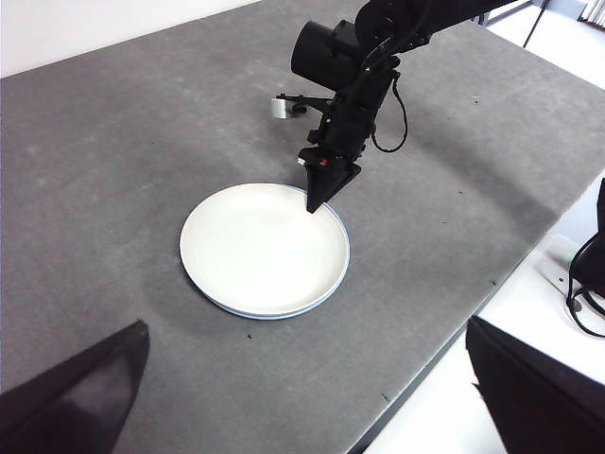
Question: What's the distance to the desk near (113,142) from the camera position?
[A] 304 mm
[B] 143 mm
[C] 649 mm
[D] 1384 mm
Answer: [C] 649 mm

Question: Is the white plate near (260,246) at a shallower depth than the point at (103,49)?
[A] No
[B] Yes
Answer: [B] Yes

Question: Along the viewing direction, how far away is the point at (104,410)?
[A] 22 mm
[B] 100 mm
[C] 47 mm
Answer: [B] 100 mm

